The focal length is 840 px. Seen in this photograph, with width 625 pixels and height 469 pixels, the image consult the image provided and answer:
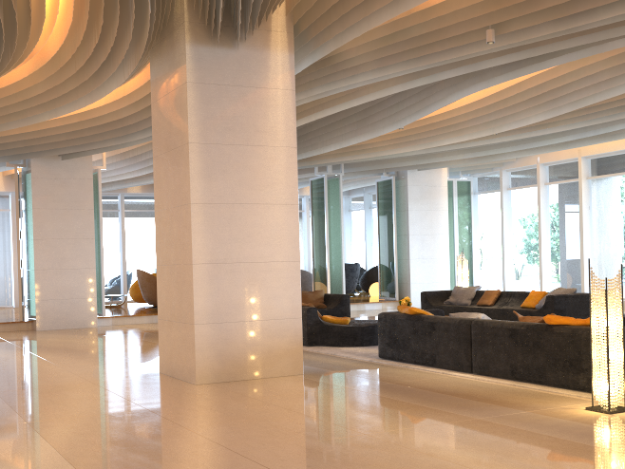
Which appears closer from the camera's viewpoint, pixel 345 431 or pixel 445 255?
pixel 345 431

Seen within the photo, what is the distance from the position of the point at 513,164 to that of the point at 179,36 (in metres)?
14.2

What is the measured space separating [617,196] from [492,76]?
899cm

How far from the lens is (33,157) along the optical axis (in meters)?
17.0

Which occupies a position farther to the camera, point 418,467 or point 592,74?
point 592,74

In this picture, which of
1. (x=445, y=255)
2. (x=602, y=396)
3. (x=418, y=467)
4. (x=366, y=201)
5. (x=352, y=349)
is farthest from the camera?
(x=366, y=201)

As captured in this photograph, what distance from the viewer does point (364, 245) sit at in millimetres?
28553

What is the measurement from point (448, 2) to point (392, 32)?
2.94 ft

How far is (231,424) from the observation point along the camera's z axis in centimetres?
641

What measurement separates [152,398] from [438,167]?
14496 millimetres

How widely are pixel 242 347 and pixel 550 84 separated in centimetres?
686

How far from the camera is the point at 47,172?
17.4 m

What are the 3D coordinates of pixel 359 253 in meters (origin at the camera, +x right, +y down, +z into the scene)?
(1.61, 0.64, 28.84)

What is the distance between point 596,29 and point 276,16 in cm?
341

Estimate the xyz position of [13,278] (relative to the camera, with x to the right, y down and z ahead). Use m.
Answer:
(-8.56, 1.27, 24.07)

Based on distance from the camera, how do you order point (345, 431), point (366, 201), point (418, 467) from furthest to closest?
point (366, 201), point (345, 431), point (418, 467)

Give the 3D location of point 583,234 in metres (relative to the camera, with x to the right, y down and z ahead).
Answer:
(6.26, -0.01, 19.49)

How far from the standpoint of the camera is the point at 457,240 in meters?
22.7

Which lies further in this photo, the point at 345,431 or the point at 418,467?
the point at 345,431

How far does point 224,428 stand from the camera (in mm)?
6264

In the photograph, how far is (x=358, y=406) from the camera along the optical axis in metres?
7.06

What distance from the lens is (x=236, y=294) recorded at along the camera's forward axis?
8894 mm

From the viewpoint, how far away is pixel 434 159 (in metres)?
19.8
